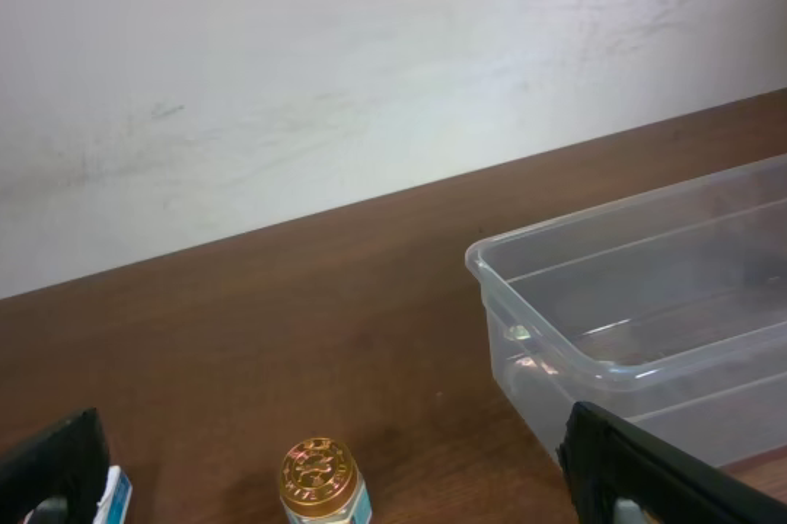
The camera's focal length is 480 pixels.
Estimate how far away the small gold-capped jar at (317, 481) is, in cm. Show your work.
True span ≈ 4.0 cm
Edges: (280, 481), (363, 481)
Span in the image = 363 - 280 = 83 px
Distance = focal length × true span / span in the image = 480 × 4.0 / 83 = 23.1 cm
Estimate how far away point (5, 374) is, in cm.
44.3
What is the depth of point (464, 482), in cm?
26.5
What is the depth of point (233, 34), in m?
0.52
